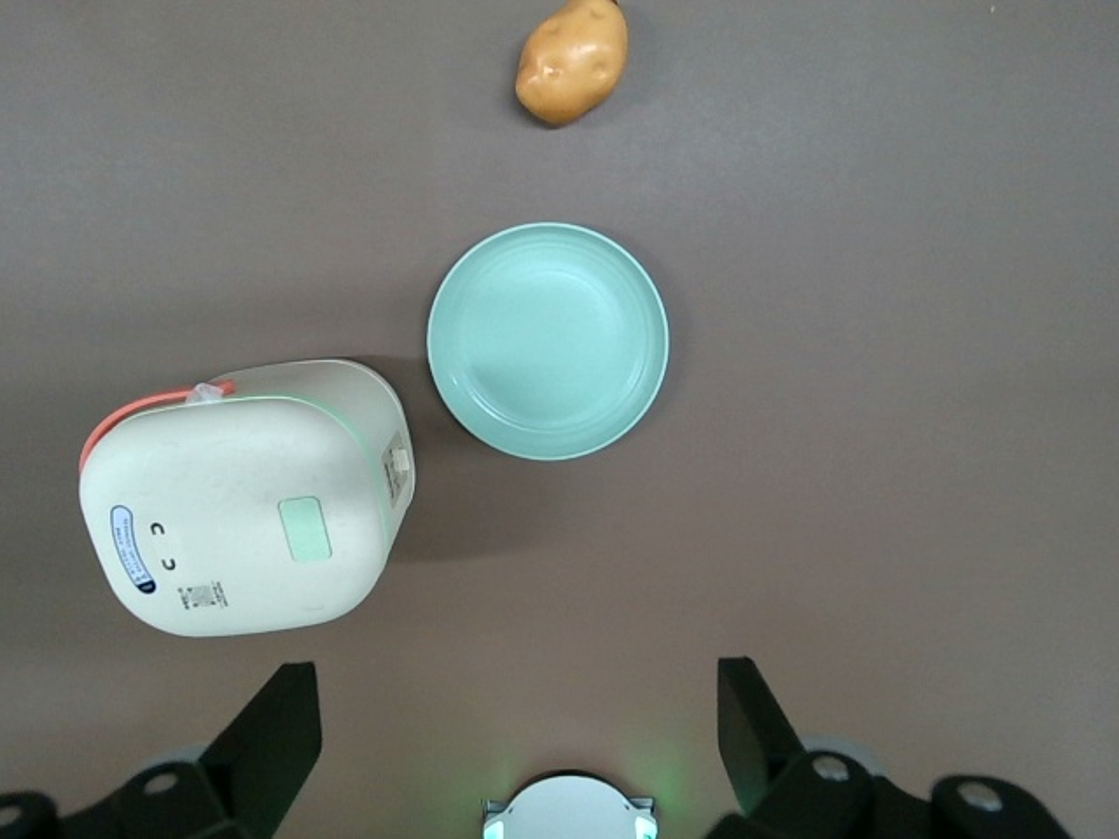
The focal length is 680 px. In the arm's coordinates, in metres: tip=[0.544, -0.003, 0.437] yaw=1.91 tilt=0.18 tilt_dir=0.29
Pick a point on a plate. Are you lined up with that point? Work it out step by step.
Plate: at (549, 324)
Spot straight below the gripper: (560, 326)
Error right in the image ≈ -0.008 m
Error up in the image ≈ 0.002 m
Image right, in the arm's axes = (cos(yaw), sin(yaw)) = (cos(1.91), sin(1.91)) = (-0.333, 0.943)
Image up, in the arm's axes = (-sin(yaw), cos(yaw)) = (-0.943, -0.333)
Move = error right × image right + error up × image up = -0.008 × (-0.333, 0.943) + 0.002 × (-0.943, -0.333) = (0.001, -0.008) m
Target = tip + move = (0.544, -0.003) + (0.001, -0.008) = (0.545, -0.011) m
Distance to move = √(0.001² + (-0.008)²) = 0.008 m
Lined up (within 0.02 m)? 0.008 < 0.02, so yes
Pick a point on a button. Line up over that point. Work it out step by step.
Button: at (301, 514)
Spot straight below the gripper: (560, 326)
Error right in the image ≈ -0.162 m
Error up in the image ≈ -0.085 m
Image right, in the arm's axes = (cos(yaw), sin(yaw)) = (cos(1.91), sin(1.91)) = (-0.333, 0.943)
Image up, in the arm's axes = (-sin(yaw), cos(yaw)) = (-0.943, -0.333)
Move = error right × image right + error up × image up = -0.162 × (-0.333, 0.943) + (-0.085) × (-0.943, -0.333) = (0.134, -0.124) m
Target = tip + move = (0.544, -0.003) + (0.134, -0.124) = (0.678, -0.127) m
Distance to move = √(0.134² + (-0.124)²) = 0.183 m
Lined up already (within 0.02 m)? 0.183 ≥ 0.02, so no
